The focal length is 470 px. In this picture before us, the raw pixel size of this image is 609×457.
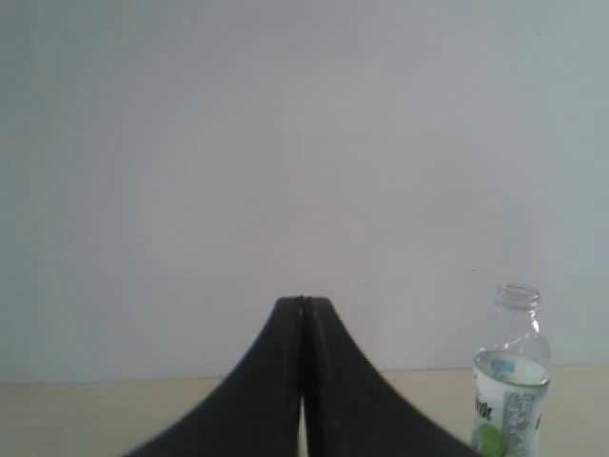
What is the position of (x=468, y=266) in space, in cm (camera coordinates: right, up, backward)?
(25.4, -9.0, -72.1)

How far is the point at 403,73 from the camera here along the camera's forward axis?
0.640 m

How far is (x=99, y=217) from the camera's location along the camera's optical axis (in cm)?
63.2

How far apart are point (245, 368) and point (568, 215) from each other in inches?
30.18

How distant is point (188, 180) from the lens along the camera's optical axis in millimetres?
636

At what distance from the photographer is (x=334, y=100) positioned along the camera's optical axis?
0.636m

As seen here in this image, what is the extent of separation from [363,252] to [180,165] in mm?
289

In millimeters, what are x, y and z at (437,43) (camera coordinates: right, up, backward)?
(182, 222, -637)

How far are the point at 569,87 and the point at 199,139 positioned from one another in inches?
20.80

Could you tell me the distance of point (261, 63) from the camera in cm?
61.3

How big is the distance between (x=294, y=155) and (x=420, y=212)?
0.205 meters

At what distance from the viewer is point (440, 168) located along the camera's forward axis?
678 mm

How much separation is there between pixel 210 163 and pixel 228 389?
0.580m

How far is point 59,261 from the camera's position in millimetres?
637

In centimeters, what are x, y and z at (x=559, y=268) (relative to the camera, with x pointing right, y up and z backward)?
(40.2, -9.6, -74.2)

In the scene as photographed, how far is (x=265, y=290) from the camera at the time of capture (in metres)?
0.687

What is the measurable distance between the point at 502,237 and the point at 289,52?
1.374ft

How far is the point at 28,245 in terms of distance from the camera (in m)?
0.627
